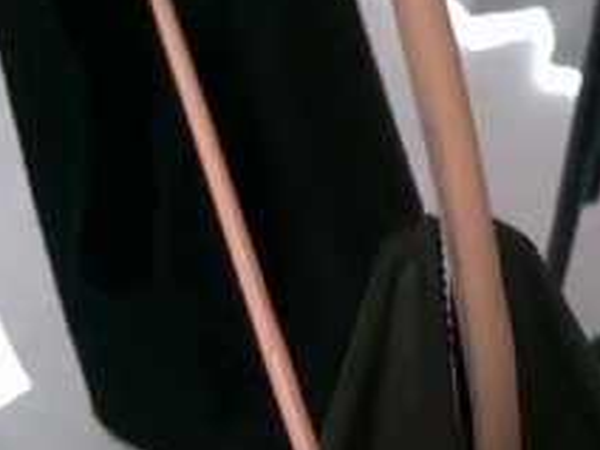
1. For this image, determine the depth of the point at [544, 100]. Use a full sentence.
The distance between the camera and the point at [544, 100] comes out to 1.45 m.
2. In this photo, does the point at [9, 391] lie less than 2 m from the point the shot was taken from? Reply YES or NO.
YES.
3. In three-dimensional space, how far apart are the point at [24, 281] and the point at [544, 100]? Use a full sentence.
Going straight from the point at [24, 281] to the point at [544, 100] covers 0.85 m.
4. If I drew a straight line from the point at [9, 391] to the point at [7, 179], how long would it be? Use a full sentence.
The Euclidean distance from the point at [9, 391] to the point at [7, 179] measures 0.35 m.
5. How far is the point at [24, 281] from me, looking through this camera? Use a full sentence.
The distance from the camera to the point at [24, 281] is 1.37 m.
